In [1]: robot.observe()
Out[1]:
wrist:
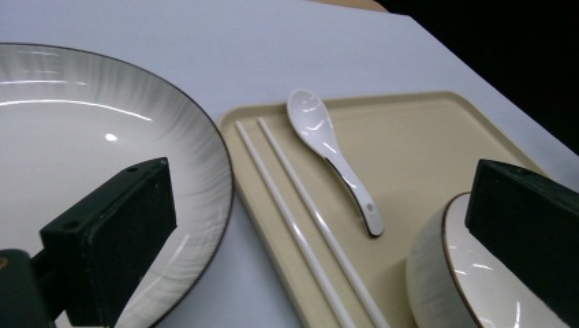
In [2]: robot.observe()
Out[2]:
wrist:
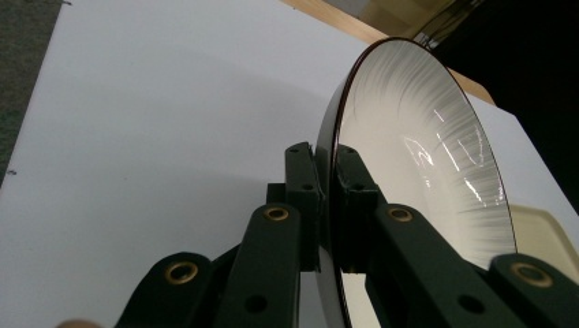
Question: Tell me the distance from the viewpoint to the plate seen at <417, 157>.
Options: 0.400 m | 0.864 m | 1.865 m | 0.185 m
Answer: 0.185 m

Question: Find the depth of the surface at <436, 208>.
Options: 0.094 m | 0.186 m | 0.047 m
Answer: 0.186 m

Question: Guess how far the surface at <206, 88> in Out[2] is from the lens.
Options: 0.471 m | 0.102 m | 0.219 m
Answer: 0.219 m

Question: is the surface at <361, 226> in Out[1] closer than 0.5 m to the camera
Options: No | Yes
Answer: Yes

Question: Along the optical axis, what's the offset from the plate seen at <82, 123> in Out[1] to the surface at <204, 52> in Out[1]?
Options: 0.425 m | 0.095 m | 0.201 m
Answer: 0.095 m

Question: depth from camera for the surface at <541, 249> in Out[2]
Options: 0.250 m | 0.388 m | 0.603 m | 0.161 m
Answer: 0.388 m

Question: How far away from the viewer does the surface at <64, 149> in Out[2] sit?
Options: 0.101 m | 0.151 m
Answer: 0.151 m

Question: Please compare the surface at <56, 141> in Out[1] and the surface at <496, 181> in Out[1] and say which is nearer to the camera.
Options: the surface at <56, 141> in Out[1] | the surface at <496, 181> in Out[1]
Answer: the surface at <496, 181> in Out[1]

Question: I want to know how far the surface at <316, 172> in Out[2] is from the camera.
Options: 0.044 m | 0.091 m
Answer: 0.091 m

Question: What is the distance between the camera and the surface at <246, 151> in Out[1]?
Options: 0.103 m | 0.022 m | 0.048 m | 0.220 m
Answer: 0.220 m

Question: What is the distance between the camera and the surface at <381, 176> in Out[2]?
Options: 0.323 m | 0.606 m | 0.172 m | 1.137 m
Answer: 0.172 m

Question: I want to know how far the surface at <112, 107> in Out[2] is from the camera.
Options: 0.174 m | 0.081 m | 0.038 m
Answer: 0.174 m

